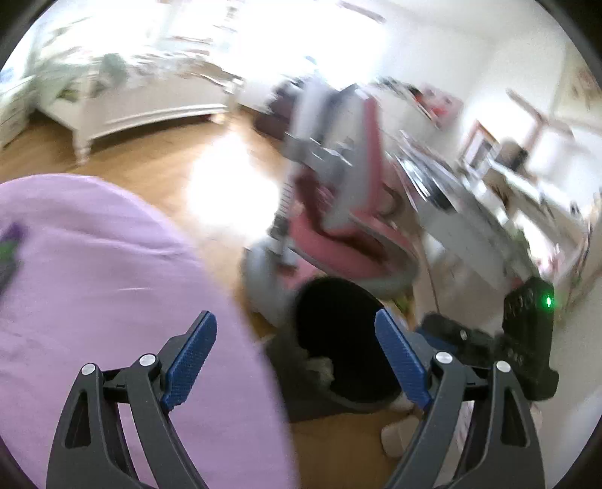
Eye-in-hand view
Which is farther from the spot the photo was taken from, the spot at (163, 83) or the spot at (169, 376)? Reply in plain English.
Looks like the spot at (163, 83).

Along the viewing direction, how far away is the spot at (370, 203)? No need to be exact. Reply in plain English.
Around 21 inches.

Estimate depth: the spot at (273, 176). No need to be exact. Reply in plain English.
It's 73 inches away.

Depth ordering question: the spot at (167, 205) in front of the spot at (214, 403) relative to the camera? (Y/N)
N.

